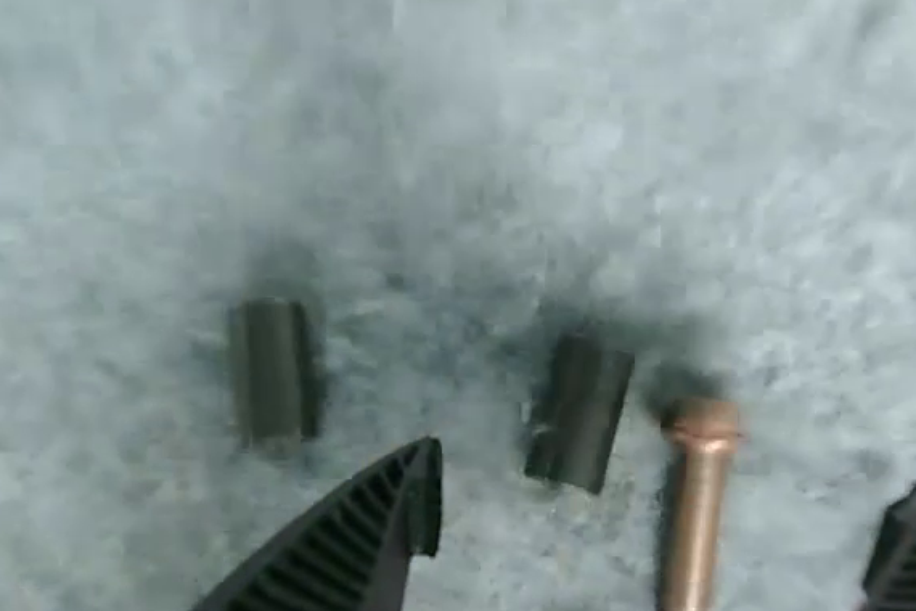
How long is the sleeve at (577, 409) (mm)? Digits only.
36
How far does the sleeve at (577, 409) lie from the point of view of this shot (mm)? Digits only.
157
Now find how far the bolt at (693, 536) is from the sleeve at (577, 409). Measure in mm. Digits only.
35
